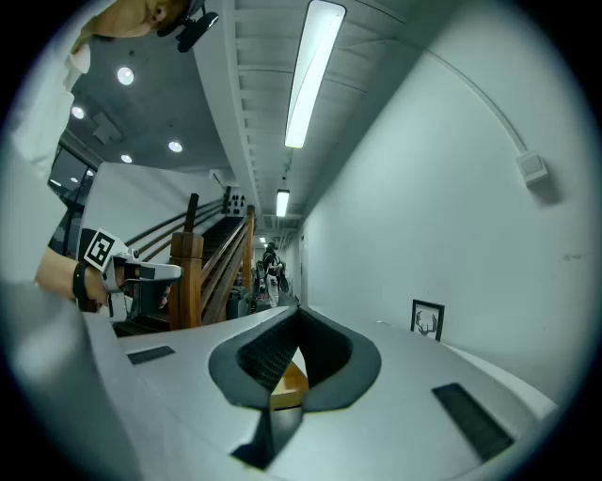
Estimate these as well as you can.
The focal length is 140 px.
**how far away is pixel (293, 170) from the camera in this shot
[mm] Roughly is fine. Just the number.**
2145

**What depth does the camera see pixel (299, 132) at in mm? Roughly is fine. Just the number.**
1090

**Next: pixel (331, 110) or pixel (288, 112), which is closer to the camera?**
pixel (288, 112)

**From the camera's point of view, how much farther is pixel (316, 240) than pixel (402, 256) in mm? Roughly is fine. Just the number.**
1722

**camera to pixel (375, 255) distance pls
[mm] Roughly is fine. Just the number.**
935

